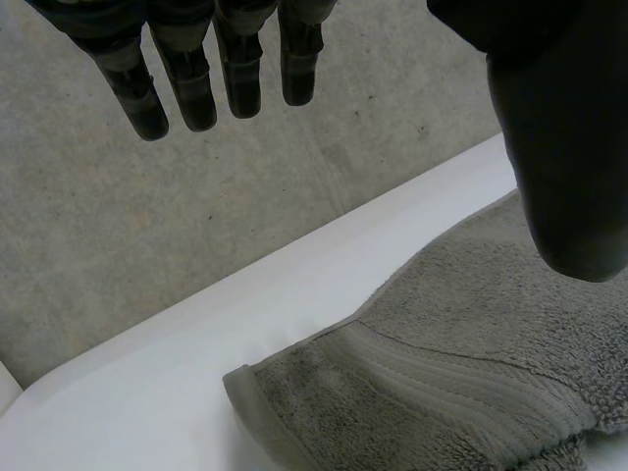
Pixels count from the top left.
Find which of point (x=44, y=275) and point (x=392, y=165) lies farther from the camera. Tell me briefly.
Looks like point (x=392, y=165).
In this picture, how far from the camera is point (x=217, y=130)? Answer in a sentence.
The camera is 61.5 cm from point (x=217, y=130).
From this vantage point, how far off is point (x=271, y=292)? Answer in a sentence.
Point (x=271, y=292) sits about 49.5 cm away.
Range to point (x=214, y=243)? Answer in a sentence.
Its depth is about 63.7 cm.
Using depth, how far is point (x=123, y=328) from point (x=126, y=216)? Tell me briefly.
Straight line: 17.8 cm.
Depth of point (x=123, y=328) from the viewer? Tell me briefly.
Looks like 60.8 cm.
